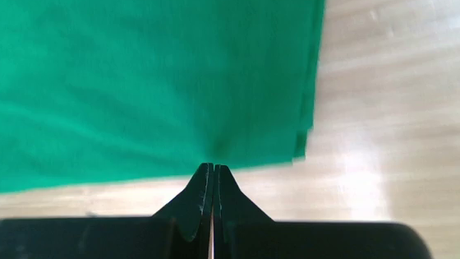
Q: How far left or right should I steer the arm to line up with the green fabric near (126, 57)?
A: left by 0.040 meters
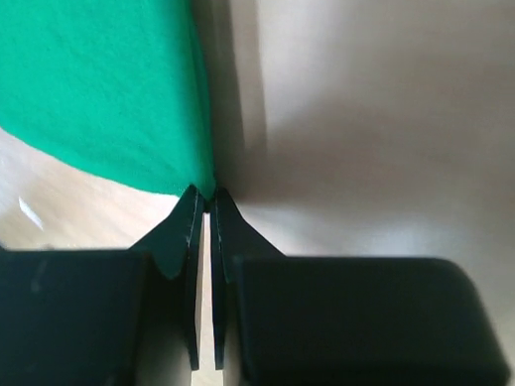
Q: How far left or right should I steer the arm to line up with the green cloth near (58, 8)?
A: left by 0.057 meters
